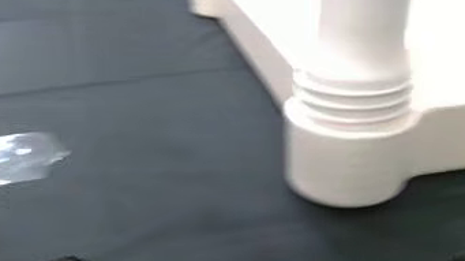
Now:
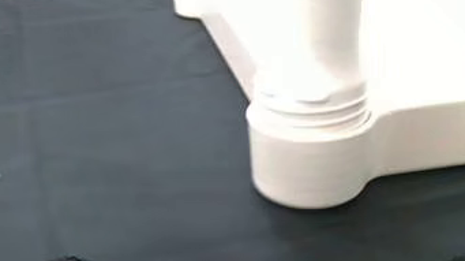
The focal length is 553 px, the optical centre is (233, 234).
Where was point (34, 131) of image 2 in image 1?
[95, 115]
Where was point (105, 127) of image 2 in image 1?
[161, 114]
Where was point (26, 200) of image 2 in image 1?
[90, 176]
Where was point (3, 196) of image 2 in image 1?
[69, 171]
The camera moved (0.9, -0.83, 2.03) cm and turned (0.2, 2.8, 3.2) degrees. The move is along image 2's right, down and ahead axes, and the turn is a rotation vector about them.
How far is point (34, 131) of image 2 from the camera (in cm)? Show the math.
Same point in image 1: (95, 115)
Lens distortion: small
Without the rotation = (95, 115) rotated by (-0.2, -2.8, -3.2) degrees = (60, 124)
Shift in x = 60 - 34 = 26 px
Pixels from centre = 60 - 233 = -173 px
Depth = (focal length * move right - pixels from centre * move ahead) / shift = (553 * 0.9 - (-173) * 2.03) / 26 = (497.7 - (-351.19)) / 26 = 848.89 / 26 = 32.6 cm
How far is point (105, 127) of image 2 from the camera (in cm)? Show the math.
Same point in image 1: (161, 114)
Lens distortion: small
Without the rotation = (161, 114) rotated by (-0.2, -2.8, -3.2) degrees = (127, 120)
Shift in x = 127 - 105 = 22 px
Pixels from centre = 127 - 233 = -106 px
Depth = (focal length * move right - pixels from centre * move ahead) / shift = (553 * 0.9 - (-106) * 2.03) / 22 = (497.7 - (-215.18)) / 22 = 712.88 / 22 = 32.4 cm
